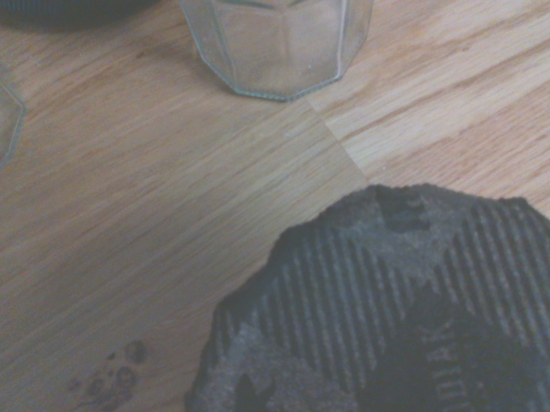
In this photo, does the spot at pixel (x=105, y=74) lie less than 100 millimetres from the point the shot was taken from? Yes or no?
no
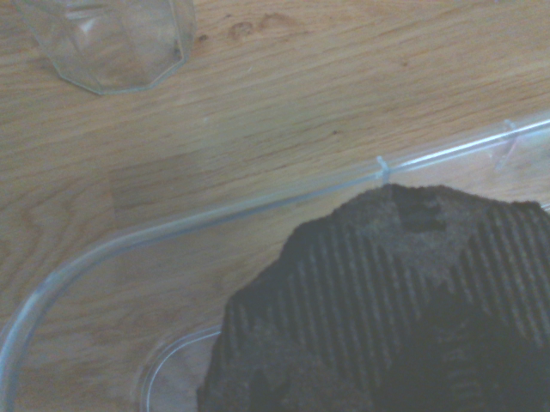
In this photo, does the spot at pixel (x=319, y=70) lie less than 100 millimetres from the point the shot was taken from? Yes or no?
no
